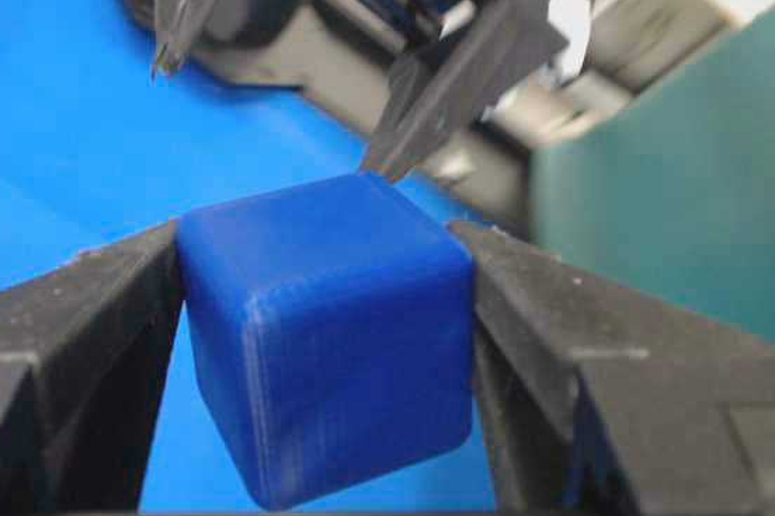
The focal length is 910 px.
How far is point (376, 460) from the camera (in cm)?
13.9
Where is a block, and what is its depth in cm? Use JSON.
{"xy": [330, 293], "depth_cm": 12.4}
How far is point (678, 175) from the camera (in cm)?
71.4
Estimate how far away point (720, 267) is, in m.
0.62
